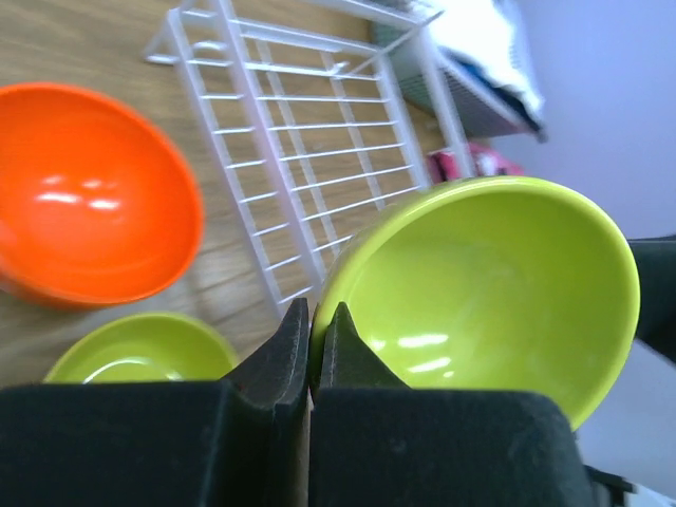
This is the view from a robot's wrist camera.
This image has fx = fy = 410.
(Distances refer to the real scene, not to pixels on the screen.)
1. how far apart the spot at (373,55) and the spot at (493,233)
Approximately 15.0 inches.
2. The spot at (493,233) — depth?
Approximately 6.1 inches.
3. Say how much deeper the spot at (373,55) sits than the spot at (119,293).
Approximately 10.6 inches.
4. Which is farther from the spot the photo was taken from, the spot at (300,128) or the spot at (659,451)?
The spot at (659,451).
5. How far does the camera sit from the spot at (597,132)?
Approximately 28.0 inches.
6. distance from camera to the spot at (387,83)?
Approximately 18.6 inches.
